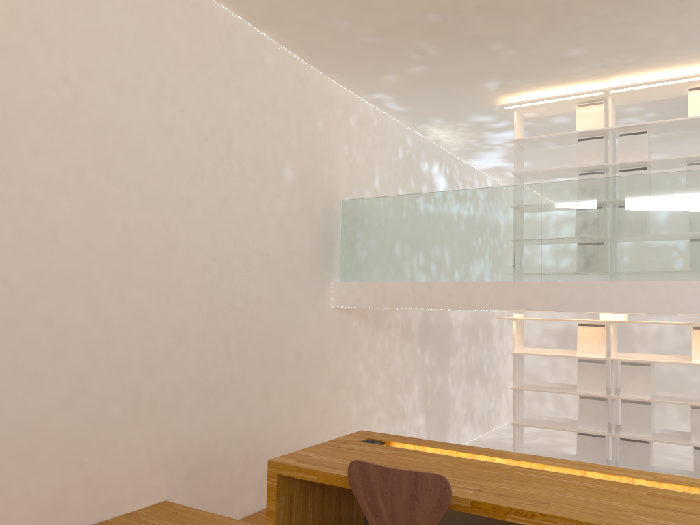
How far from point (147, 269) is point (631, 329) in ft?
25.2

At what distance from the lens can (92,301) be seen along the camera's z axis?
3.38m

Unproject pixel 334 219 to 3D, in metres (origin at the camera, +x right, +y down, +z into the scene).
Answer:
(-0.14, -0.39, 5.54)

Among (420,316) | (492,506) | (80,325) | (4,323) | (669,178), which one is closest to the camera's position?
(492,506)

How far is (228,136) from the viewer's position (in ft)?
14.3

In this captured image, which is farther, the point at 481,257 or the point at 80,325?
the point at 481,257

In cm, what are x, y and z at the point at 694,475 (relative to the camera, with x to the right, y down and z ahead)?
(284, 176, 500)

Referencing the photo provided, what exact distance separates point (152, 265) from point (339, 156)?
242 centimetres

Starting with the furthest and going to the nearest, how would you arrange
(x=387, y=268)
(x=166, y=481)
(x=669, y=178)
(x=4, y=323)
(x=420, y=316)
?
(x=420, y=316) → (x=387, y=268) → (x=669, y=178) → (x=166, y=481) → (x=4, y=323)

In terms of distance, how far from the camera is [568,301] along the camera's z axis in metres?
4.41

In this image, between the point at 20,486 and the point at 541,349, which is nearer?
the point at 20,486

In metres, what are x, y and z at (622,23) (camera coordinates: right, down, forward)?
(1.95, -1.71, 4.34)

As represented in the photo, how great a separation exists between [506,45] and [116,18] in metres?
2.87

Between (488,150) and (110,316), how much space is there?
5.65m

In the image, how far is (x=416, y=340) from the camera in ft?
23.0

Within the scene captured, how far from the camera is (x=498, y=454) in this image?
2651mm

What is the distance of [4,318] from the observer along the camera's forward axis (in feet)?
9.72

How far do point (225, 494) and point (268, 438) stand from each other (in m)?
0.56

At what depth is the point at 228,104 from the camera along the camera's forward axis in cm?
436

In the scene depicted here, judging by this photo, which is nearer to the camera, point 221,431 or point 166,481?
point 166,481

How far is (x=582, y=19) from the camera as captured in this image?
432 centimetres

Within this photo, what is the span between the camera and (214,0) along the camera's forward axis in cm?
425

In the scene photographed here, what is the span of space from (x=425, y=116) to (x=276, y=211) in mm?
2498
